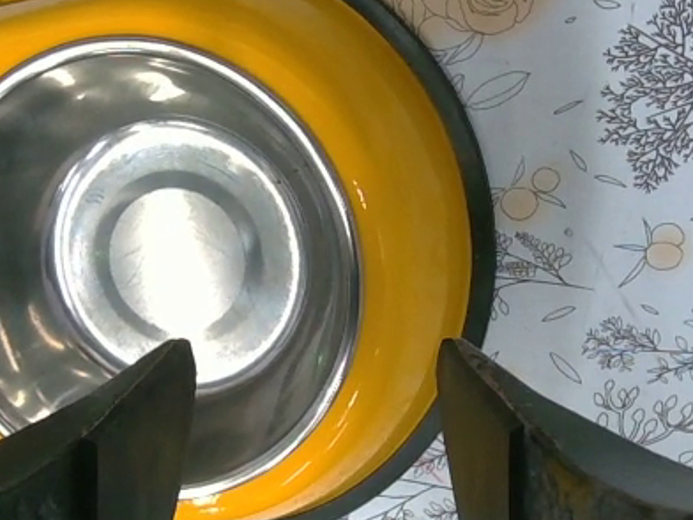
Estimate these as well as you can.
Query: What's the camera depth reading for the spot at 363,85? Reply in plain English.
Result: 19.7 cm or so.
Query: I'm trying to figure out if the spot at 91,407 or the spot at 53,94 is closer to the camera. Which? Reply in plain English.
Result: That would be the spot at 91,407.
Query: I'd like to know which is nearer the camera: the spot at 87,68 or the spot at 36,305. Reply in plain English.
Result: The spot at 87,68 is closer to the camera.
